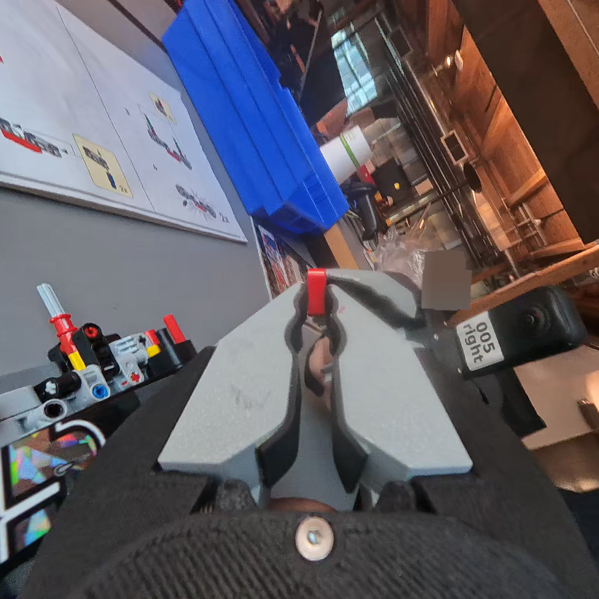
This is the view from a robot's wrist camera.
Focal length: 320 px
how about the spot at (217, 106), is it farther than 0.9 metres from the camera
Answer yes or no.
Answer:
No
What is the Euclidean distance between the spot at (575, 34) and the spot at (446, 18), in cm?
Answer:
~257.3 centimetres
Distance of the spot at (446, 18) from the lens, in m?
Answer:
~4.896 metres
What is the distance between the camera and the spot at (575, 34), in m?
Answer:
~2.998 metres
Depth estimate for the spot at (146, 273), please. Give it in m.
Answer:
~0.215 metres
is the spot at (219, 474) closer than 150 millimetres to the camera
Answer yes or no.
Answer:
Yes
